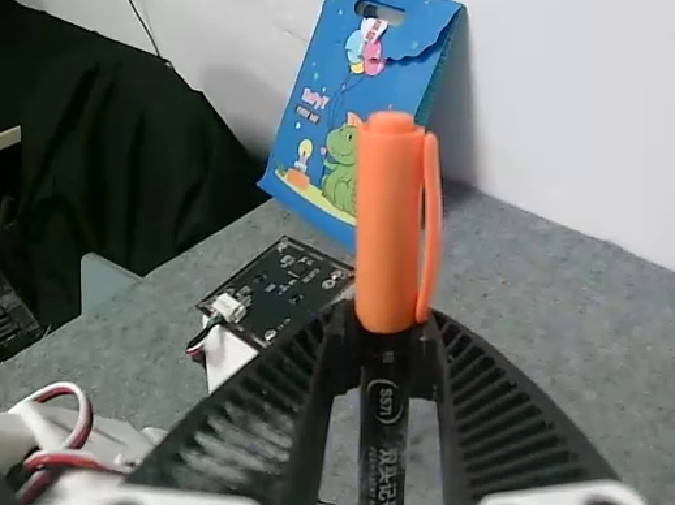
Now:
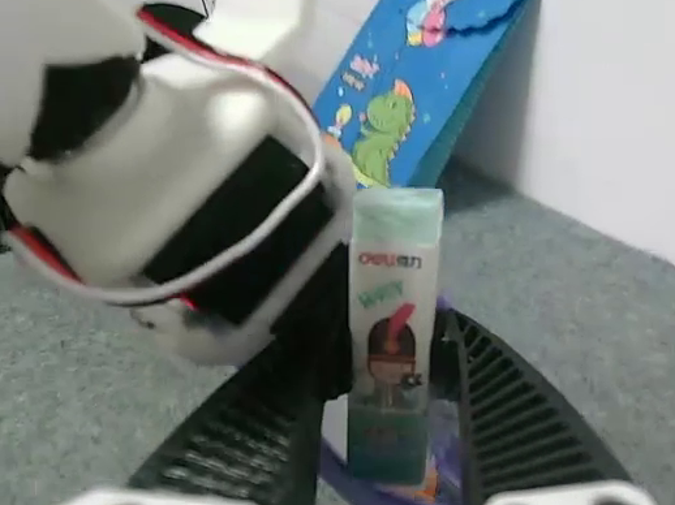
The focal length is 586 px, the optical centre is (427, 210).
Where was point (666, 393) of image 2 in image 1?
[622, 382]
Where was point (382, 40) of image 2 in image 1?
[327, 71]
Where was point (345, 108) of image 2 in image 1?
[306, 141]
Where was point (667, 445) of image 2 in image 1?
[626, 431]
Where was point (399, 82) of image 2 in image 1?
[351, 115]
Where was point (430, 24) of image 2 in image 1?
[369, 54]
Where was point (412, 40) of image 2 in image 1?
[355, 69]
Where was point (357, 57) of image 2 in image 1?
[307, 90]
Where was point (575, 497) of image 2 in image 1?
on the gripper
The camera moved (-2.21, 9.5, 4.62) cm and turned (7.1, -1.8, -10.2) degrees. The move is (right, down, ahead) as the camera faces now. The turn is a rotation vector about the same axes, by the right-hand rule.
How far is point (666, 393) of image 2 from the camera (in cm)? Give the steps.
In image 1: (622, 382)
Lens distortion: small
Corrected for the turn = (622, 382) rotated by (-7.1, 1.8, 10.2) degrees = (610, 502)
Parallax in y = 502 - 393 = 109 px
Pixels from centre = 502 - 210 = 292 px
Depth = (focal length × move down - pixels from centre × move ahead) / parallax = (586 × 9.5 - 292 × 4.62) / 109 = (5567 - 1349.04) / 109 = 4217.96 / 109 = 38.7 cm
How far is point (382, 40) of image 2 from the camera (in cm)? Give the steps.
In image 1: (327, 71)
Lens distortion: small
Corrected for the turn = (327, 71) rotated by (-7.1, 1.8, 10.2) degrees = (367, 133)
Parallax in y = 133 - 40 = 93 px
Pixels from centre = 133 - 210 = -77 px
Depth = (focal length × move down - pixels from centre × move ahead) / parallax = (586 × 9.5 - (-77) × 4.62) / 93 = (5567 - (-355.74)) / 93 = 5922.74 / 93 = 63.7 cm
